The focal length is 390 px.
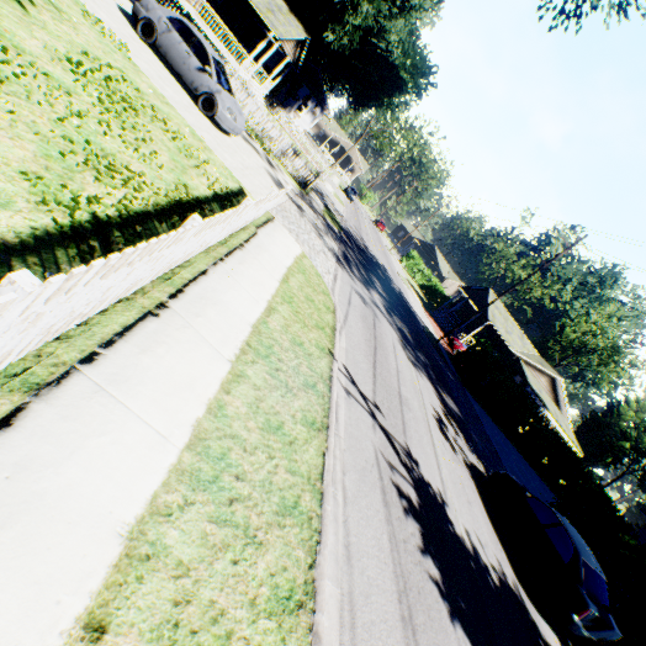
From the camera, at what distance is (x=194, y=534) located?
3300 mm

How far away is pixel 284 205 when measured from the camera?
15.9 metres

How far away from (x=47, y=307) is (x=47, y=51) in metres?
7.51

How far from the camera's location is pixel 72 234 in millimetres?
4584

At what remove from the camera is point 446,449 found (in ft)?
39.5

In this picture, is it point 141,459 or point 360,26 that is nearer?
point 141,459

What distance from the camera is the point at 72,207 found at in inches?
194

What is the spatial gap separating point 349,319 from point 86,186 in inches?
323

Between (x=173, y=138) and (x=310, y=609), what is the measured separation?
1005cm

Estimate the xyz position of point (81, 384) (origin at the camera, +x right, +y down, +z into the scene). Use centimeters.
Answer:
(-202, 52, 341)

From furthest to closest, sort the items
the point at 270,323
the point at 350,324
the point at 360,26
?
the point at 360,26
the point at 350,324
the point at 270,323

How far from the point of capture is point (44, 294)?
2.27 m

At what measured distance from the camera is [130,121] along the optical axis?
27.6ft

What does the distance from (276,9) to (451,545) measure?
3644cm

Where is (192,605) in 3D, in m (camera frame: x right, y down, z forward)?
(-0.95, 2.08, 2.91)

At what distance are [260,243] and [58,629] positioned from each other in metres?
8.46

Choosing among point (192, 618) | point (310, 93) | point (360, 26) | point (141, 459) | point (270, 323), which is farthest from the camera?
point (310, 93)

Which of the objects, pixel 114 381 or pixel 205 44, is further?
pixel 205 44

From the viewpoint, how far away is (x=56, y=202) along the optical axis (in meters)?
4.82

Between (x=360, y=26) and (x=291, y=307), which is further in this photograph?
(x=360, y=26)

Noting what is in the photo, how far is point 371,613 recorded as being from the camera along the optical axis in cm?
454

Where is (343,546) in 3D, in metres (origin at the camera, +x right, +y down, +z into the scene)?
(0.27, 2.84, 4.94)

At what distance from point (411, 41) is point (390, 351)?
99.1 feet
